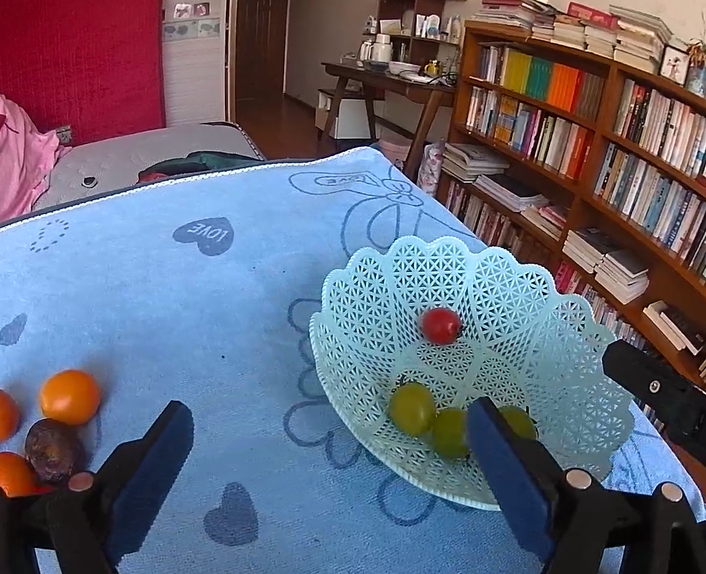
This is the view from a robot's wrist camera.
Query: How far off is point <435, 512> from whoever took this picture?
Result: Around 177 mm.
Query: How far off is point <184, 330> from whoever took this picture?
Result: Around 257 mm.
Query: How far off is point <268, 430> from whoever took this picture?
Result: Around 208 mm.
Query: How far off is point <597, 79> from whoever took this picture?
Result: Around 1004 mm.
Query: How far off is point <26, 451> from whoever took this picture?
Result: Around 135 mm.
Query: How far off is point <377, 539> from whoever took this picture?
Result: Around 164 mm.
